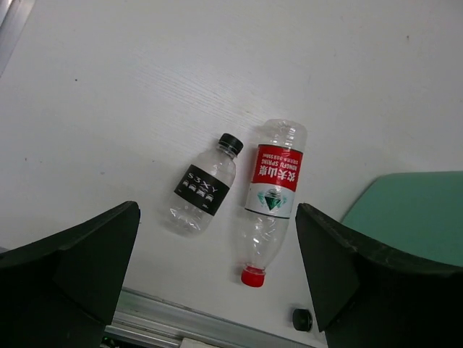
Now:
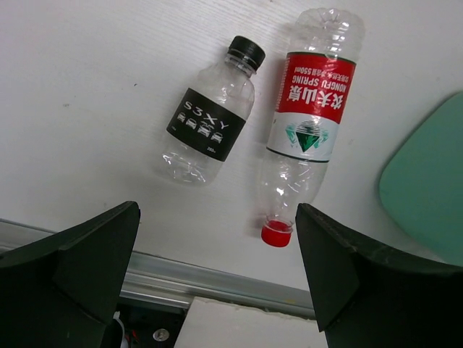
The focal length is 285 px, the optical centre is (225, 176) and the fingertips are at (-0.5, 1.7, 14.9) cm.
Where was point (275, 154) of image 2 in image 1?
[251, 212]
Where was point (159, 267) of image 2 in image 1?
[156, 310]
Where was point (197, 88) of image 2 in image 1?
[197, 164]
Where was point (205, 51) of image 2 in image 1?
[203, 141]
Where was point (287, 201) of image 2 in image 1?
[260, 250]
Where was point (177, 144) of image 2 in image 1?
[181, 201]
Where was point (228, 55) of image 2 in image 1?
[219, 144]
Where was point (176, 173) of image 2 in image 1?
[178, 224]
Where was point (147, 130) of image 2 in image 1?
[158, 194]
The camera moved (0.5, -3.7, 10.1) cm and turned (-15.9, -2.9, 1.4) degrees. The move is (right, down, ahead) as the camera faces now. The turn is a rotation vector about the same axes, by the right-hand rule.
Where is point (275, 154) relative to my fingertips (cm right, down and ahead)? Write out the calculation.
Same point in image 1: (251, 212)
Lens distortion: small
With the camera's turn undone = (251, 212) rotated by (15.9, 2.9, -1.4) degrees = (266, 132)
Parallax in y = 132 - 154 = -22 px
Pixels from centre = 132 - 176 = -44 px
Depth = (focal length · move down - pixels from centre · move ahead) / parallax = (285 · (-3.7) - (-44) · 10.1) / (-22) = (-1054.5 - (-444.4)) / (-22) = -610.1 / (-22) = 27.7 cm
Right of the camera = (x - centre x) · depth / focal length = (275 - 225) · 27.7 / 285 = 4.9 cm
Down from the camera = (y - centre y) · depth / focal length = (154 - 176) · 27.7 / 285 = -2.1 cm
Offset = (right, down, depth) - fingertips = (4.9, -2.1, 27.7) - (-0.5, 1.7, 14.9) = (5.4, -3.8, 12.8) cm
If I closed now, would that point be between the fingertips? no
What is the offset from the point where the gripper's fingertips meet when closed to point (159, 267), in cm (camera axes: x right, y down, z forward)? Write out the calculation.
Same point in image 1: (156, 310)
Lens distortion: small
With the camera's turn undone = (156, 310) rotated by (15.9, 2.9, -1.4) degrees = (178, 223)
Parallax in y = 223 - 267 = -44 px
Pixels from centre = 223 - 176 = 47 px
Depth = (focal length · move down - pixels from centre · move ahead) / parallax = (285 · (-3.7) - 47 · 10.1) / (-44) = (-1054.5 - 474.7) / (-44) = -1529.2 / (-44) = 34.8 cm
Right of the camera = (x - centre x) · depth / focal length = (159 - 225) · 34.8 / 285 = -8.1 cm
Down from the camera = (y - centre y) · depth / focal length = (267 - 176) · 34.8 / 285 = 11.1 cm
Offset = (right, down, depth) - fingertips = (-8.1, 11.1, 34.8) - (-0.5, 1.7, 14.9) = (-7.6, 9.4, 19.9) cm
If I closed now, would that point be between the fingertips? no
